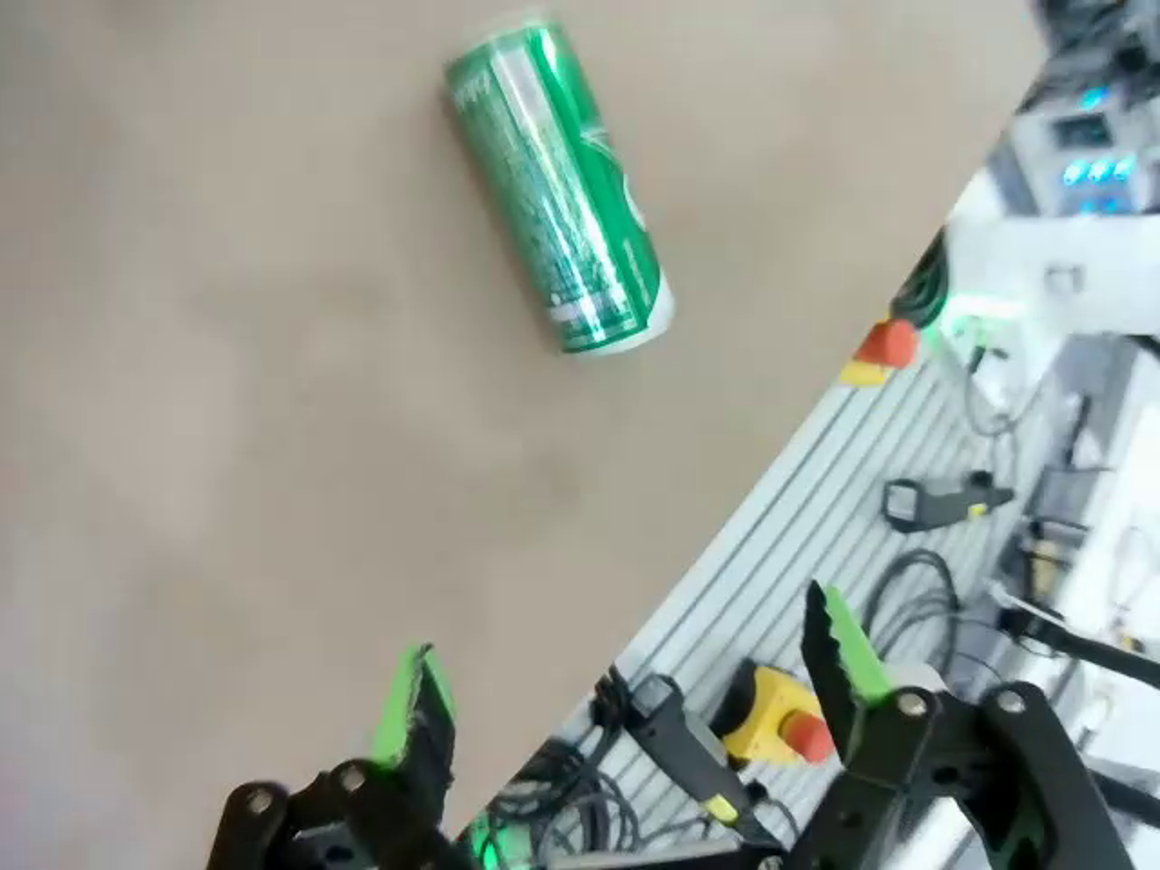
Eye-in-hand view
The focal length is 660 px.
1. From this photo, how wide is the green can located at 560,185?
0.051 meters
2. Which would the camera see as farther away: the emergency stop button located at 782,718 or the green can located at 560,185?
the emergency stop button
